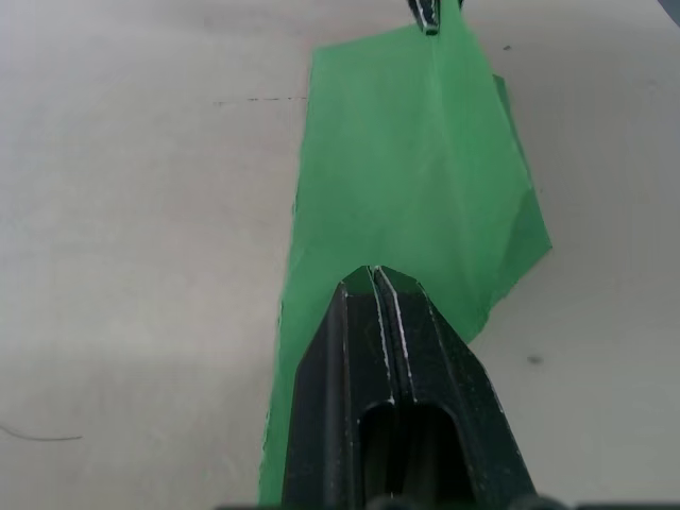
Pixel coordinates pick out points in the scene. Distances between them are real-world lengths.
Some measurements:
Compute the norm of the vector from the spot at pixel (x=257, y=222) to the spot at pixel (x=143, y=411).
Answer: Around 0.054 meters.
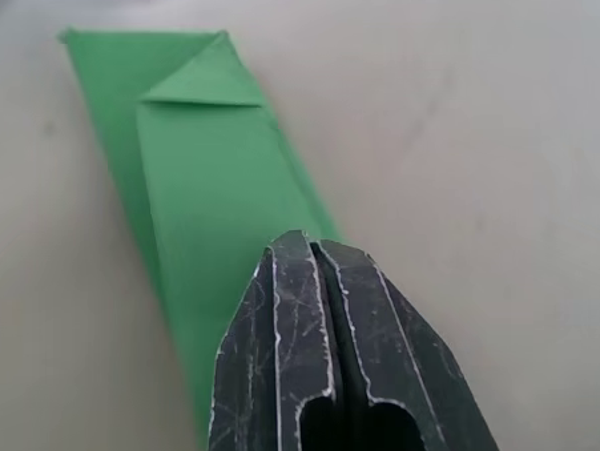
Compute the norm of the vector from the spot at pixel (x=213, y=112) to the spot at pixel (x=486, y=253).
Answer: Around 0.076 meters.
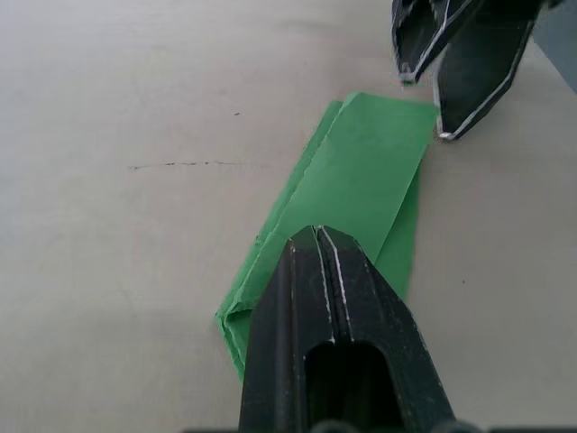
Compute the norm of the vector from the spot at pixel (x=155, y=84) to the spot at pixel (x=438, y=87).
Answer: Around 0.115 meters.
